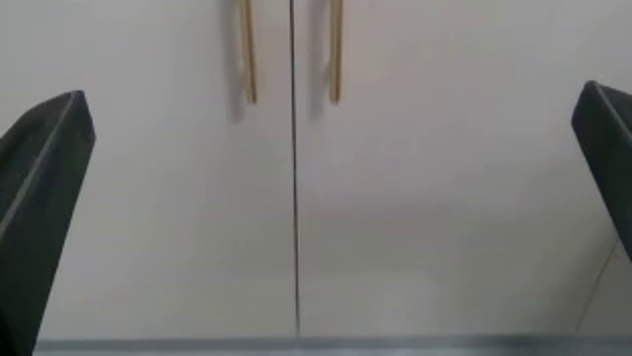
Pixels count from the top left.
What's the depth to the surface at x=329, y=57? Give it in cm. 63.9 centimetres.
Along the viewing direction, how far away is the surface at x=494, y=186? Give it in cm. 77.5 centimetres.
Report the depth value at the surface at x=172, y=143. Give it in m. 0.711 metres.
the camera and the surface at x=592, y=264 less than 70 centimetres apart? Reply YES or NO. NO.
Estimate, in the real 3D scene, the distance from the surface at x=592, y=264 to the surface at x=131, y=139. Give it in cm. 60.9 centimetres.
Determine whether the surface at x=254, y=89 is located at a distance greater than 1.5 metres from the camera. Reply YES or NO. NO.
